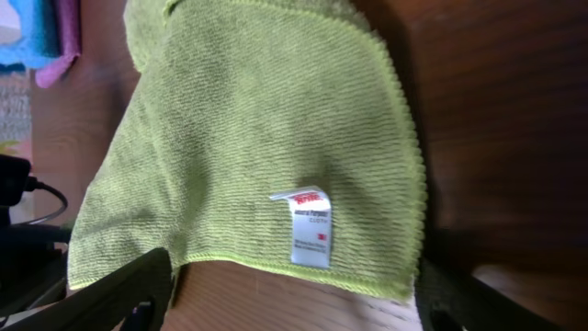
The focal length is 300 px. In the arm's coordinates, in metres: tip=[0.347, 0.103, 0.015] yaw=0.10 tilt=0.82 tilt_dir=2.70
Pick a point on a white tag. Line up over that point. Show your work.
White tag: at (309, 201)
Going straight down, the gripper lands at: (330, 256)
Gap right in the image ~ -0.011 m
Gap up in the image ~ 0.019 m
Image right, in the arm's axes = (cos(yaw), sin(yaw)) = (cos(0.10), sin(0.10)) = (0.995, 0.100)
Image up, in the arm's axes = (-sin(yaw), cos(yaw)) = (-0.100, 0.995)
Move = gap right * image right + gap up * image up = -0.011 * (0.995, 0.100) + 0.019 * (-0.100, 0.995) = (-0.013, 0.018) m
Target = tip + move = (0.347, 0.103) + (-0.013, 0.018) = (0.334, 0.121) m
Distance to move = sqrt((-0.013)**2 + 0.018**2) = 0.022 m
Already lined up (within 0.02 m)? 0.022 >= 0.02, so no
